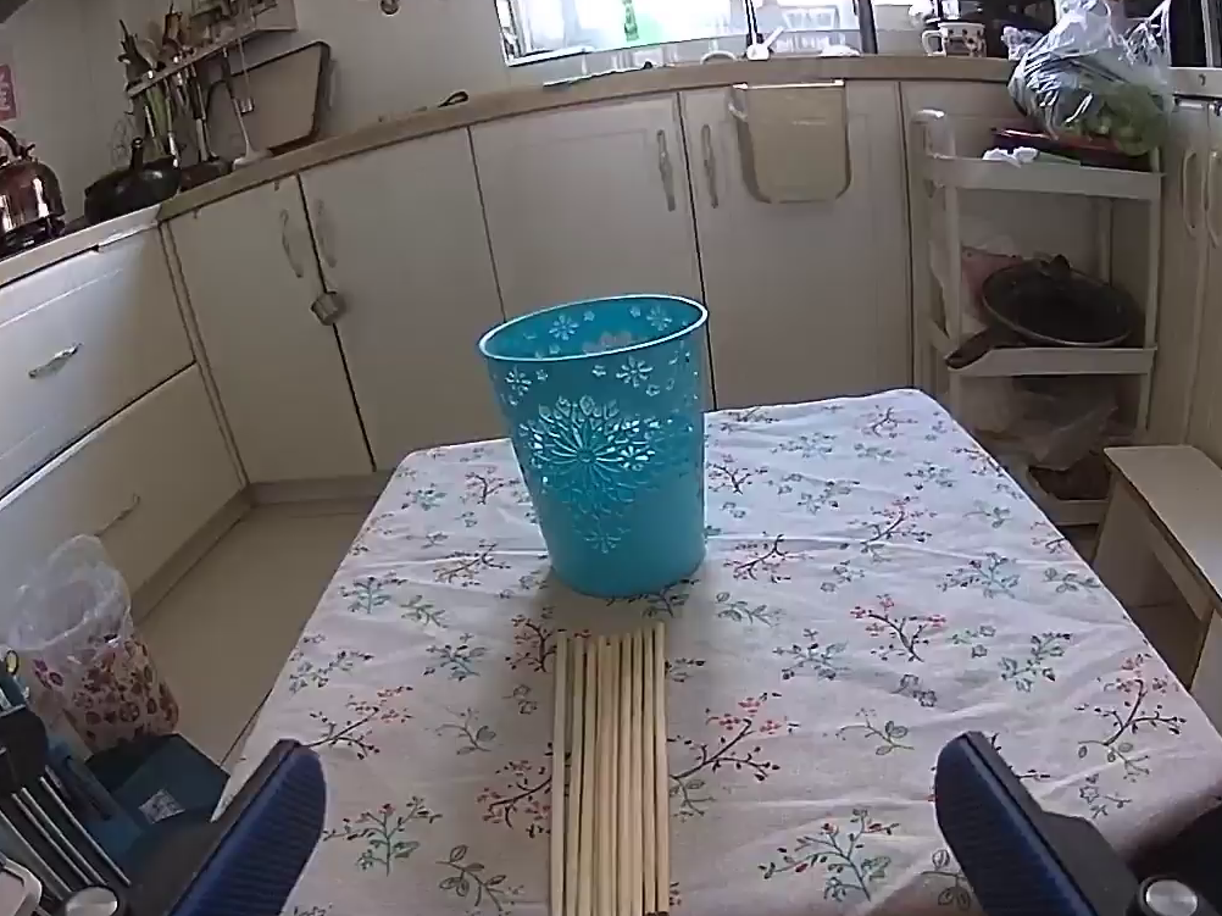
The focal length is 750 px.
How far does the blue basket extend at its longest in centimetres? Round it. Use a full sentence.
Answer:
Measured along its longest side, the blue basket is about 20 centimeters.
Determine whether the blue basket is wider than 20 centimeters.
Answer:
No
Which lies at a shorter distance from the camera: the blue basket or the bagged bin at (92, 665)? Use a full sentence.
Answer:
Of the blue basket and the bagged bin at (92, 665), nearest the camera position is the blue basket.
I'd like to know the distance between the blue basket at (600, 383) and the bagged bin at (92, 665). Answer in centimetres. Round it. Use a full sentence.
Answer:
The distance of the blue basket at (600, 383) from the bagged bin at (92, 665) is about 94 centimeters.
